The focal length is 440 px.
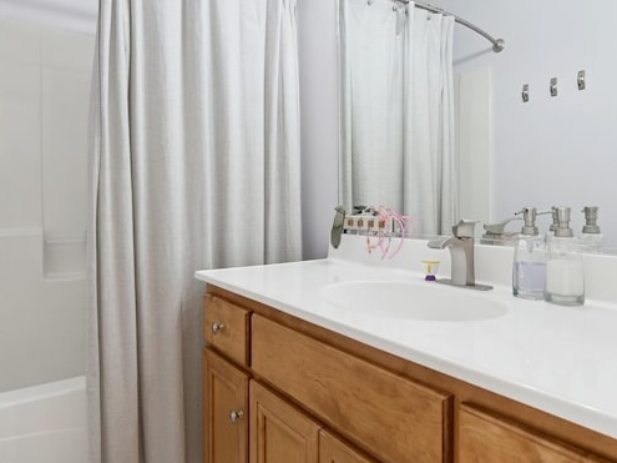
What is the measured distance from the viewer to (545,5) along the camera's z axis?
105 cm

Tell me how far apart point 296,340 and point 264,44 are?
1.13 meters

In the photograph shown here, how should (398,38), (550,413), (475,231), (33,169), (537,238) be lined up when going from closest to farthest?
(550,413) < (537,238) < (475,231) < (398,38) < (33,169)

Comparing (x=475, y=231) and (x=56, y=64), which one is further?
(x=56, y=64)

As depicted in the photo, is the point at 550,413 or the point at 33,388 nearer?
the point at 550,413

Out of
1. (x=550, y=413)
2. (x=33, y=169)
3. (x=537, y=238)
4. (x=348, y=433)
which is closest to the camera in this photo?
(x=550, y=413)

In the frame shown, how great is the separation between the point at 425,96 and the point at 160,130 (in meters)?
0.84

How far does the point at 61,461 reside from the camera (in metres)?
1.29

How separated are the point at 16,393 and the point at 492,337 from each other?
4.41ft

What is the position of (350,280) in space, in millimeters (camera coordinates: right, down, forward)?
(116, 133, 1208)

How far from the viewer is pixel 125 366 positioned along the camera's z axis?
131 centimetres

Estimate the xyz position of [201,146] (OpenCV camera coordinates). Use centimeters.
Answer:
(-35, -27, 140)

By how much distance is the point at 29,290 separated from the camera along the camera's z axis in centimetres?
190

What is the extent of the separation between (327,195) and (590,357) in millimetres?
1200

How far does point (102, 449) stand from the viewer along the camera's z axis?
130 centimetres

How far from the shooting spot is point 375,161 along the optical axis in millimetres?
1543

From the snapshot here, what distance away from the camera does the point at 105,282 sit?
1256mm

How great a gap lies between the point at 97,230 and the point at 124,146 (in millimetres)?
255

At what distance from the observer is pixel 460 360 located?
59 centimetres

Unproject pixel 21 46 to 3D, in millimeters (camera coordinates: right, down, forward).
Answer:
(-1224, -789, 1825)

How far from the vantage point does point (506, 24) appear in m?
1.14

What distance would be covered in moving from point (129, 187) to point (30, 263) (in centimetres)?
96

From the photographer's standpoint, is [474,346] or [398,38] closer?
[474,346]
